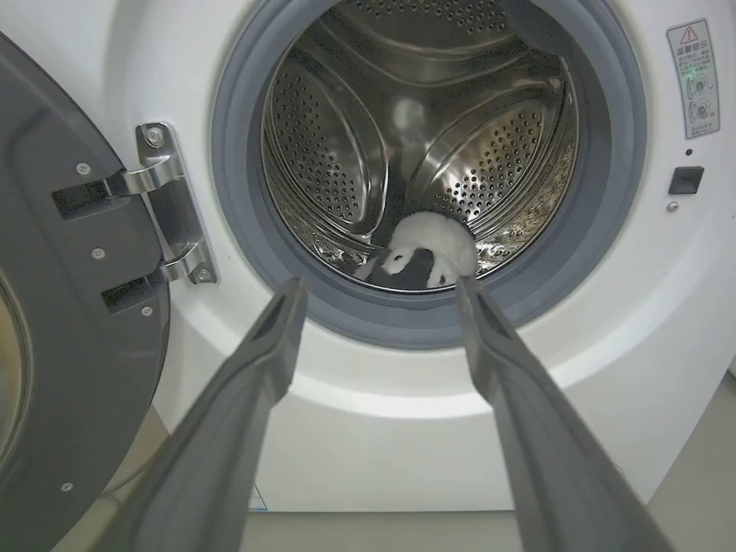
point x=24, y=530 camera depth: 0.292 m
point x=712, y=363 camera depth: 0.347 m
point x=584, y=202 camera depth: 0.317 m
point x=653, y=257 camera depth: 0.314 m
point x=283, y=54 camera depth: 0.283 m
